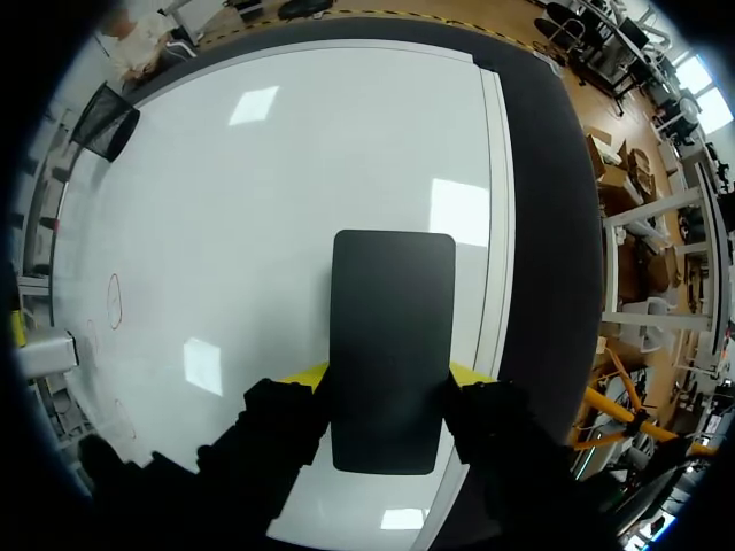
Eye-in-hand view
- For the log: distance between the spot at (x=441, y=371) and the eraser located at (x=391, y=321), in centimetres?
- approximately 2.8 centimetres
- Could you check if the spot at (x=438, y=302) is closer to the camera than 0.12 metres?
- yep
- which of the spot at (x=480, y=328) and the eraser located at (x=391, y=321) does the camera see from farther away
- the spot at (x=480, y=328)
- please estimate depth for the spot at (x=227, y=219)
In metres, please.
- approximately 0.131 metres
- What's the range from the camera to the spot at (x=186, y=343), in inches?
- approximately 5.0 inches
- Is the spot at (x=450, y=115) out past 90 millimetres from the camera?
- yep
